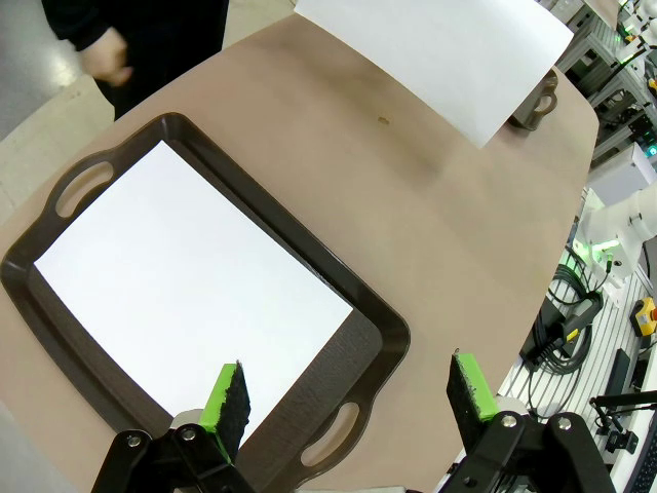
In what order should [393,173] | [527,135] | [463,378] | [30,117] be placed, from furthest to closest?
[30,117] → [527,135] → [393,173] → [463,378]

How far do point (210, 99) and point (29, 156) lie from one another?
4.403 feet

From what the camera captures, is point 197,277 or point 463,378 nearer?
point 463,378

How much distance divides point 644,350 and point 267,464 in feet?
3.776

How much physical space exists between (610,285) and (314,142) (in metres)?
0.869

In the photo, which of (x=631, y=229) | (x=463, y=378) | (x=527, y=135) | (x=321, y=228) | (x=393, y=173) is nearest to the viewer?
(x=463, y=378)

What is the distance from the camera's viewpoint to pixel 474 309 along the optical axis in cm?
46.5

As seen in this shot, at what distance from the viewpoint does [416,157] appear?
505mm

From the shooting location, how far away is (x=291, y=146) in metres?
0.447

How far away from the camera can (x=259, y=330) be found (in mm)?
366

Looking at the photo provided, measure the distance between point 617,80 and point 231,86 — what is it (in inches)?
96.50

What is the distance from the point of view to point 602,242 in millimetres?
753

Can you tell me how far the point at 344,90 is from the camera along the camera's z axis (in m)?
0.502

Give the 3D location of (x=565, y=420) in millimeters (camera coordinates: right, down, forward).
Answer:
(67, 48, 82)

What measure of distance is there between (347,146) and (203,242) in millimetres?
225

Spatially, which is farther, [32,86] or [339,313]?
[32,86]

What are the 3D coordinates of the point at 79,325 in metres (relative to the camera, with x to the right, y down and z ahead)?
(-0.247, 0.073, 0.307)

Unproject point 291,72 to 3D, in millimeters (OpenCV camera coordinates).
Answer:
(-53, -254, 485)

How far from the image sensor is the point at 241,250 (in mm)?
385

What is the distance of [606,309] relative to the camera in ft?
2.524

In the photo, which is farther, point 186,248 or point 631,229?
point 631,229

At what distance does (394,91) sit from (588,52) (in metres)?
2.651

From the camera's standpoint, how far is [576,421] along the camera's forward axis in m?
0.081
